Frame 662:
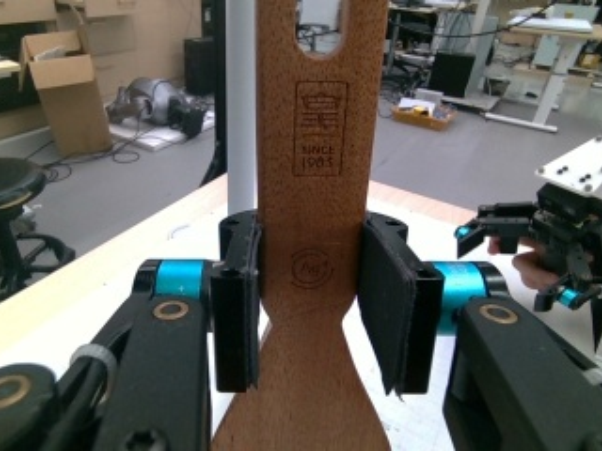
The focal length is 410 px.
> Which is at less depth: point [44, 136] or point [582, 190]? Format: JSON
{"estimate": "point [582, 190]"}
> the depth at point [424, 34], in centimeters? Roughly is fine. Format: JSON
{"estimate_cm": 373}
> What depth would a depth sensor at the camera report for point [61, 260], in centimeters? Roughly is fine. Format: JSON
{"estimate_cm": 133}
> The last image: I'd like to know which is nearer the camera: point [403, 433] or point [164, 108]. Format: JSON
{"estimate": "point [403, 433]"}
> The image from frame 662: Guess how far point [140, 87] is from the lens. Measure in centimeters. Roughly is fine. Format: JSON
{"estimate_cm": 242}
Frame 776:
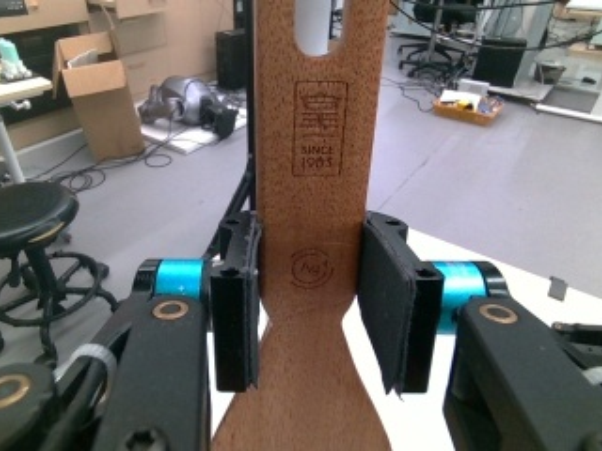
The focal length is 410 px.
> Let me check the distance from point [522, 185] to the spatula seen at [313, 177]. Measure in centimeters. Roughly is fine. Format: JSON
{"estimate_cm": 236}
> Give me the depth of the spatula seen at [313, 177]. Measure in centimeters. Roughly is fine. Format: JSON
{"estimate_cm": 9}
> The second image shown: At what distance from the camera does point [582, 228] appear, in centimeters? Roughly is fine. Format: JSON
{"estimate_cm": 188}
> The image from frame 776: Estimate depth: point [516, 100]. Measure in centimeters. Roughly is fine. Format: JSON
{"estimate_cm": 325}
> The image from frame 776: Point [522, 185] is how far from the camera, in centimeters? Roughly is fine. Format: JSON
{"estimate_cm": 216}
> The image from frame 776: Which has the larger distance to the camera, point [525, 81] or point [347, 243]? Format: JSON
{"estimate": "point [525, 81]"}
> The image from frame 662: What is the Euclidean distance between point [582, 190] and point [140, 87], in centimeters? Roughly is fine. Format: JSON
{"estimate_cm": 252}
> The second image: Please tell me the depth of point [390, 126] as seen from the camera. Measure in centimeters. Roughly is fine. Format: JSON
{"estimate_cm": 272}
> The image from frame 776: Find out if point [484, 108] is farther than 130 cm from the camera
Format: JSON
{"estimate": true}
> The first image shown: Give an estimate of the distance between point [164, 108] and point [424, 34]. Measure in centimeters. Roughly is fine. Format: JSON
{"estimate_cm": 253}
